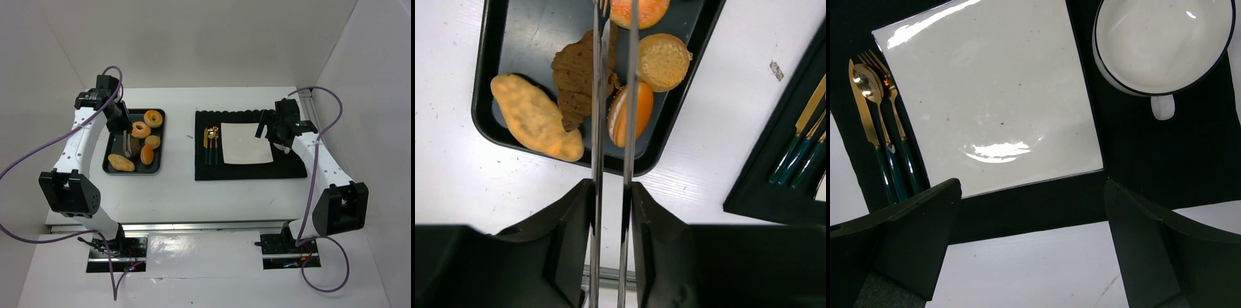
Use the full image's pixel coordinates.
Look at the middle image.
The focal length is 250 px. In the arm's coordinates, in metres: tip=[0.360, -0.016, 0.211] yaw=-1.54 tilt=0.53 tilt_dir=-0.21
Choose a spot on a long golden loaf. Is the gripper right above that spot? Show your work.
Long golden loaf: at (537, 118)
Where the gripper would land: (596, 115)
Gap right in the image ≈ -0.069 m
Gap up in the image ≈ 0.006 m
Image right, in the arm's axes = (cos(yaw), sin(yaw)) = (cos(-1.54), sin(-1.54)) = (0.031, -1.000)
Image up, in the arm's axes = (-sin(yaw), cos(yaw)) = (1.000, 0.031)
Move = gap right * image right + gap up * image up = -0.069 * (0.031, -1.000) + 0.006 * (1.000, 0.031) = (0.004, 0.069) m
Goal = tip + move = (0.360, -0.016) + (0.004, 0.069) = (0.364, 0.053) m
Length of the move = sqrt(0.004^2 + 0.069^2) = 0.069 m
Lined up (within 0.02 m)? 0.069 >= 0.02, so no
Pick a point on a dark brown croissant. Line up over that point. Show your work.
Dark brown croissant: at (575, 80)
Where the gripper would land: (596, 115)
Gap right in the image ≈ -0.023 m
Gap up in the image ≈ 0.049 m
Image right, in the arm's axes = (cos(yaw), sin(yaw)) = (cos(-1.54), sin(-1.54)) = (0.031, -1.000)
Image up, in the arm's axes = (-sin(yaw), cos(yaw)) = (1.000, 0.031)
Move = gap right * image right + gap up * image up = -0.023 * (0.031, -1.000) + 0.049 * (1.000, 0.031) = (0.048, 0.025) m
Goal = tip + move = (0.360, -0.016) + (0.048, 0.025) = (0.408, 0.009) m
Length of the move = sqrt(0.048^2 + 0.025^2) = 0.054 m
Lined up to begin with (within 0.02 m)? 0.054 >= 0.02, so no
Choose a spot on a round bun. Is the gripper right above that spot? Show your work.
Round bun: at (664, 61)
Where the gripper would land: (596, 115)
Gap right in the image ≈ 0.074 m
Gap up in the image ≈ 0.068 m
Image right, in the arm's axes = (cos(yaw), sin(yaw)) = (cos(-1.54), sin(-1.54)) = (0.031, -1.000)
Image up, in the arm's axes = (-sin(yaw), cos(yaw)) = (1.000, 0.031)
Move = gap right * image right + gap up * image up = 0.074 * (0.031, -1.000) + 0.068 * (1.000, 0.031) = (0.070, -0.072) m
Goal = tip + move = (0.360, -0.016) + (0.070, -0.072) = (0.430, -0.088) m
Length of the move = sqrt(0.070^2 + (-0.072)^2) = 0.100 m
Lined up (within 0.02 m)? 0.100 >= 0.02, so no
